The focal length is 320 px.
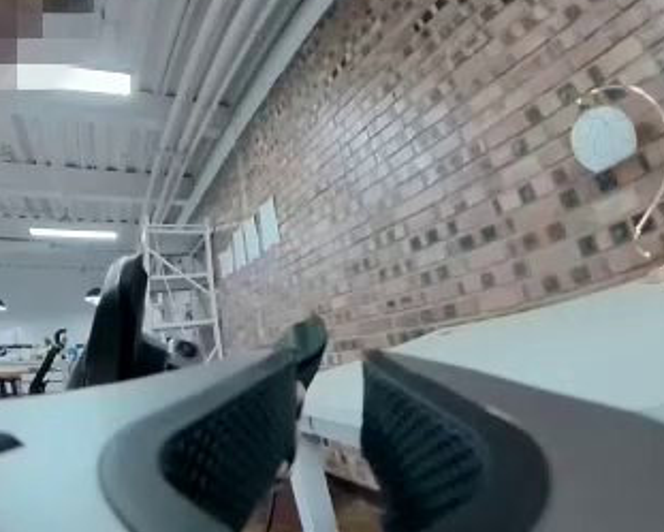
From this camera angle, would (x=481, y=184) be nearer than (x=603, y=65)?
No

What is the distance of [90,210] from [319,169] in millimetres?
3888

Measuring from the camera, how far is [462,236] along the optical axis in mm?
943

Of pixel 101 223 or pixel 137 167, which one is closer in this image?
pixel 137 167

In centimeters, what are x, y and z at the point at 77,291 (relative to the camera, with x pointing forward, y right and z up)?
(397.7, -358.2, -53.0)

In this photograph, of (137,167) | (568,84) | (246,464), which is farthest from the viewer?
(137,167)

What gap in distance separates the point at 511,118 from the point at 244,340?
2284 mm

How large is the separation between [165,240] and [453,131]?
3151mm

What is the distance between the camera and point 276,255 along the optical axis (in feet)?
6.334

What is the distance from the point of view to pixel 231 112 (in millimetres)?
2747

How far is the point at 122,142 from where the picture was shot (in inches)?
116.18

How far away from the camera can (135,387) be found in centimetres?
7.8

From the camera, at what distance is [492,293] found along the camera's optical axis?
0.885m

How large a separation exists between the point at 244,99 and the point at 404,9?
1.734 m

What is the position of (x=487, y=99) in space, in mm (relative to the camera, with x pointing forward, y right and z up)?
(799, 465, 469)

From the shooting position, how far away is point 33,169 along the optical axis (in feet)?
9.281

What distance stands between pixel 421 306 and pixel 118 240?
4.384 m

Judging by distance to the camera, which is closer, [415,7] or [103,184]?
[415,7]

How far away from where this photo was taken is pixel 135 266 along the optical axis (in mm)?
135

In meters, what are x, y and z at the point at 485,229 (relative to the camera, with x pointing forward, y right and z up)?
(0.879, 0.445, 0.092)

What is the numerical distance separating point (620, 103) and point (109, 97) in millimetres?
3241

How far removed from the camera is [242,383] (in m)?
0.090

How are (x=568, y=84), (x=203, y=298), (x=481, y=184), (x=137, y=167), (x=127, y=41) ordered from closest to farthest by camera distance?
(x=568, y=84) < (x=481, y=184) < (x=127, y=41) < (x=203, y=298) < (x=137, y=167)
